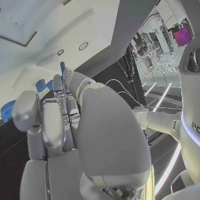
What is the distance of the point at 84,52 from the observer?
7.11 inches

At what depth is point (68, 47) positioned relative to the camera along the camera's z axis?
4.75 inches

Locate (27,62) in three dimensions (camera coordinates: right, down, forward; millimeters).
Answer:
(-103, -45, 78)

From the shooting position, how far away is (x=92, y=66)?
1.167 feet

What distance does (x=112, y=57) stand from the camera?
16.43 inches

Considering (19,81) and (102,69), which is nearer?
(19,81)

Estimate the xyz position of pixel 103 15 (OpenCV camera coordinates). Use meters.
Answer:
(0.010, -0.110, 0.101)

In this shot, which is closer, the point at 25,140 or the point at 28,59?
the point at 28,59

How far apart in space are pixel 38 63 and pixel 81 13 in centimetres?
9.1

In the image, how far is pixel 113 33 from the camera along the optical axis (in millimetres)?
180

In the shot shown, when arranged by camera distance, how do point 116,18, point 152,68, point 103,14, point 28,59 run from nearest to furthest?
point 28,59
point 103,14
point 116,18
point 152,68

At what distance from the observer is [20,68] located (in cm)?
7.3

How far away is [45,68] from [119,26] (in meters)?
0.18

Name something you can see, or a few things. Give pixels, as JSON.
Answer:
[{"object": "lit screen", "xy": [182, 36]}]

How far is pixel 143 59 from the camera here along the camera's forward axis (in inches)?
123.91

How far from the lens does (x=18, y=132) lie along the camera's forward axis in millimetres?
452

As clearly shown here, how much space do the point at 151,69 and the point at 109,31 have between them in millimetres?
3980
